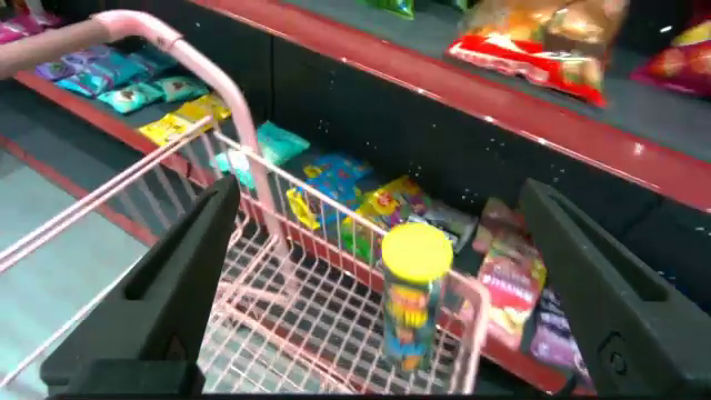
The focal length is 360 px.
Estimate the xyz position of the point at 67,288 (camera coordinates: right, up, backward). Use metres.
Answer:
(-1.029, -0.287, -1.284)

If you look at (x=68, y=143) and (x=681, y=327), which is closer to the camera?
(x=681, y=327)

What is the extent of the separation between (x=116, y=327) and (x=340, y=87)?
83.2 cm

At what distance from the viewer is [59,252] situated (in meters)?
1.372

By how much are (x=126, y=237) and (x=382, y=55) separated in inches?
55.14

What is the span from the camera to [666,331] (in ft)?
0.221

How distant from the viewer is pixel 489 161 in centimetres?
77.3

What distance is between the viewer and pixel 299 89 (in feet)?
2.965

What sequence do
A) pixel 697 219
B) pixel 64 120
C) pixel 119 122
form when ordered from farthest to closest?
1. pixel 64 120
2. pixel 119 122
3. pixel 697 219

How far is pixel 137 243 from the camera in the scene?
4.606 feet

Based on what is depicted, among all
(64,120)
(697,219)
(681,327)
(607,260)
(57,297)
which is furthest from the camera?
(64,120)

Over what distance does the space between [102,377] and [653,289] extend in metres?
0.111

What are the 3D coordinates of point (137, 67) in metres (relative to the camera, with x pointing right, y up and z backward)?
(-0.644, 0.417, -1.059)

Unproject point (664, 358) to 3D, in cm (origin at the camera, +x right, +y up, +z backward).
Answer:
(5.5, -2.7, -6.4)

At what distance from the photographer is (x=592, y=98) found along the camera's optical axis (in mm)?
365

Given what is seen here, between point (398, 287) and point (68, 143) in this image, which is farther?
point (68, 143)

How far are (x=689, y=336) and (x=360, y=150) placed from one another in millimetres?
873

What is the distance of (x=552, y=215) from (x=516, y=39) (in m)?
0.363

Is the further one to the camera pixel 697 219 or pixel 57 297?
pixel 57 297

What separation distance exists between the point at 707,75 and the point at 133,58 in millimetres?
1308

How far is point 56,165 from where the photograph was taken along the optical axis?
143.0 centimetres

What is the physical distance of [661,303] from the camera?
74 millimetres

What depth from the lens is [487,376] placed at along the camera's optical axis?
96.4 cm
